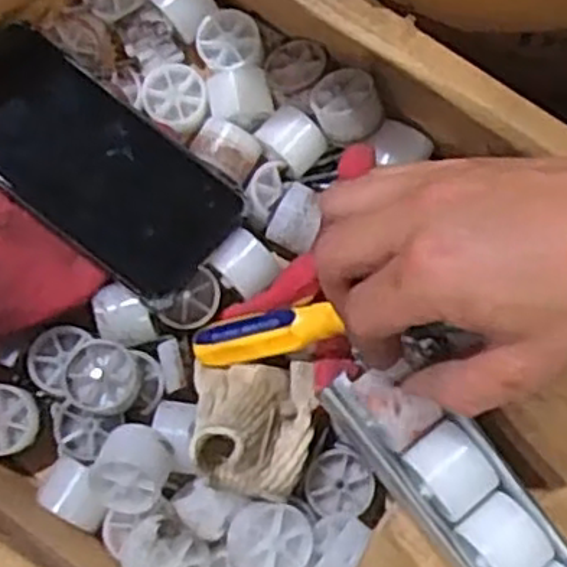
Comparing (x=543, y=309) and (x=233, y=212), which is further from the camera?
(x=233, y=212)

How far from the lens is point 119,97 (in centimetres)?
48.1

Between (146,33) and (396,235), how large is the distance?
0.805ft

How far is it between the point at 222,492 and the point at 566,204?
0.230m

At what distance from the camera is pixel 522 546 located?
0.353 metres

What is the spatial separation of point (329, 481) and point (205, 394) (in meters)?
0.076

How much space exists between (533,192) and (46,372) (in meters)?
0.278

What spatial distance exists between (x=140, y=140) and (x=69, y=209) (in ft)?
0.170

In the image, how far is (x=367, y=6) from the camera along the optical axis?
0.391 m

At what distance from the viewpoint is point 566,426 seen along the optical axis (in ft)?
1.263

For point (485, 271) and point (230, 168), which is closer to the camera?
point (485, 271)

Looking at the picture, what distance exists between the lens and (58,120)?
1.492 ft

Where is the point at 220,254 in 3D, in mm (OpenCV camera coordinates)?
(-32, -15, 454)

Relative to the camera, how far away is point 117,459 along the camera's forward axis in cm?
41.7

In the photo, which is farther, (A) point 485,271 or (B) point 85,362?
(B) point 85,362

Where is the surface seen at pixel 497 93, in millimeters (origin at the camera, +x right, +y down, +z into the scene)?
(94, -84, 377)

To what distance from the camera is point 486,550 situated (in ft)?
1.156

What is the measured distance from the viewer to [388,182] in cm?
32.6

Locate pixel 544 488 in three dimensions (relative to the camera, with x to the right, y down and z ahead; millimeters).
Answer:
(118, 92, 393)

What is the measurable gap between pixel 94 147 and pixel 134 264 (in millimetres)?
64

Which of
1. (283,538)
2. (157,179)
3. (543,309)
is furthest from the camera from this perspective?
(157,179)

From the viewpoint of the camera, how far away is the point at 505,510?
0.356 metres

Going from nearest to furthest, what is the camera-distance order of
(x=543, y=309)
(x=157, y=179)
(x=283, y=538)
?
(x=543, y=309) < (x=283, y=538) < (x=157, y=179)
